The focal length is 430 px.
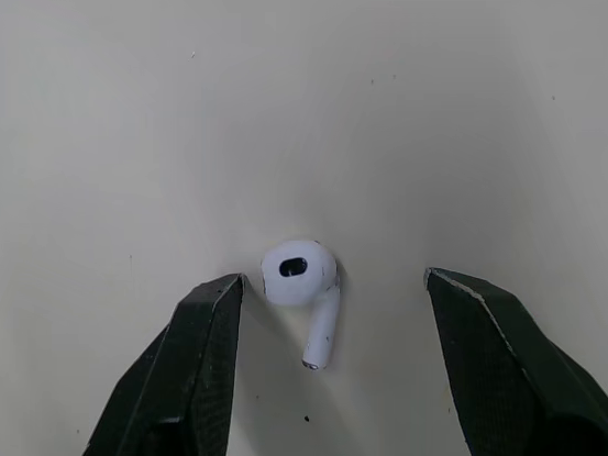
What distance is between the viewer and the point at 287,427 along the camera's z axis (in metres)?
0.103

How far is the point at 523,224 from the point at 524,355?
4.4 cm

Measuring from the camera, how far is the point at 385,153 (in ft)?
0.328

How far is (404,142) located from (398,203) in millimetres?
14

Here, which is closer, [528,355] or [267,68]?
[528,355]

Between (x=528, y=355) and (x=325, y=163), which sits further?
(x=325, y=163)

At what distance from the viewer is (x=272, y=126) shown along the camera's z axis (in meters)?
0.101

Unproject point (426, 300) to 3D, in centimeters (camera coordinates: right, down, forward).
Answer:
(2.9, 1.7, 10.2)

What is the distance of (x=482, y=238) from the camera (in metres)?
0.100

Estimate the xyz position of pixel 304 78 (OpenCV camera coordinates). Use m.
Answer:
(0.000, -0.034, 0.100)

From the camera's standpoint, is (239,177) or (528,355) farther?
(239,177)

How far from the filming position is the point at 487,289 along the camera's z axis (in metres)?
0.081

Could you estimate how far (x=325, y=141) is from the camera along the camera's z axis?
0.329ft

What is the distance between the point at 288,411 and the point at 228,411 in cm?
2.8

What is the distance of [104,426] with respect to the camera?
6.1 cm

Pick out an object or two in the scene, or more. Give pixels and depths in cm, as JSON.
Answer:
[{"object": "loose white earbud", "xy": [305, 282], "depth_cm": 9.2}]

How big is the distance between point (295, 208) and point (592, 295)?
0.239ft

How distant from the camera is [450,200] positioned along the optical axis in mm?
100
